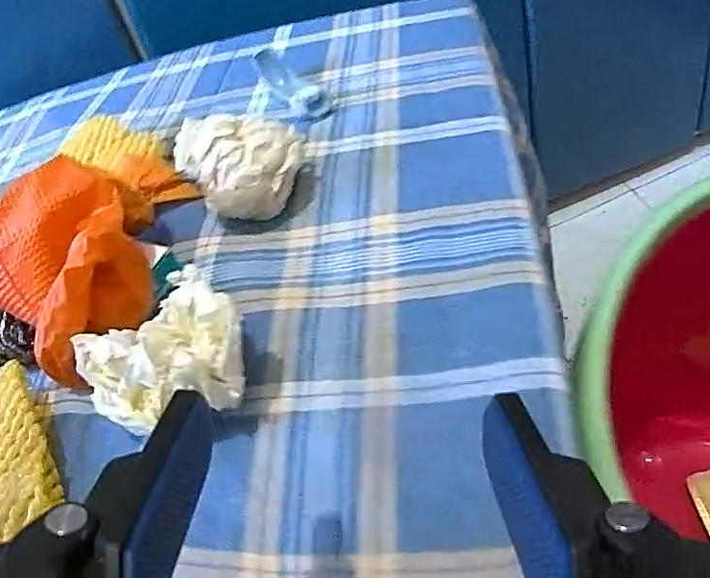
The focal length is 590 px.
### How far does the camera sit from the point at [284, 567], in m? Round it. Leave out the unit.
0.17

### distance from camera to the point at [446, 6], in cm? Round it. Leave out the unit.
41

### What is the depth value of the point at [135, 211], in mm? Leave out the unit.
268

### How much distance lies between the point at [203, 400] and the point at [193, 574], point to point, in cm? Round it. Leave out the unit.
10

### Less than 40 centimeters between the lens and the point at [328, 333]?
Yes.

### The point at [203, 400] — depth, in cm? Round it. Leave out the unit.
11

